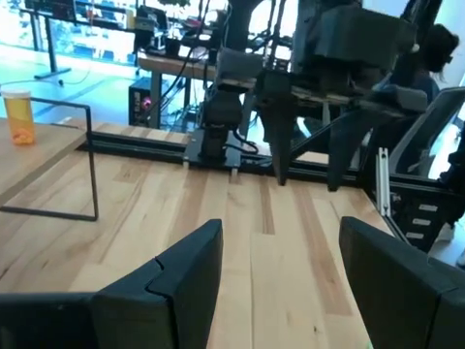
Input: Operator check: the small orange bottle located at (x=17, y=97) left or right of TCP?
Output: left
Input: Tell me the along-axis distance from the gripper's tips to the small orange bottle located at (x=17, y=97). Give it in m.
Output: roughly 0.241 m
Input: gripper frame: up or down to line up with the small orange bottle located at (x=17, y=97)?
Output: up
